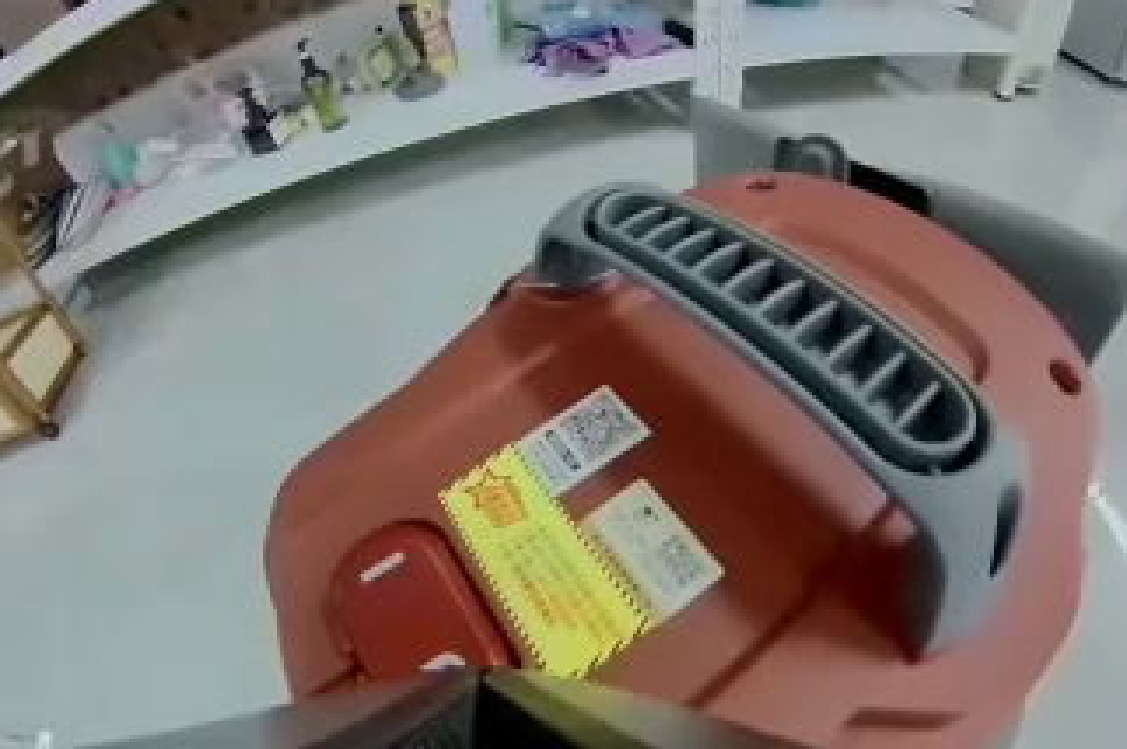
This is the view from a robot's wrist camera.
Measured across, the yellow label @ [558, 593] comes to 2.6 centimeters.
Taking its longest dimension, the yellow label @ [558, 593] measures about 5.7 centimeters.
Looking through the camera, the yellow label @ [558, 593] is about 12.1 centimeters away.
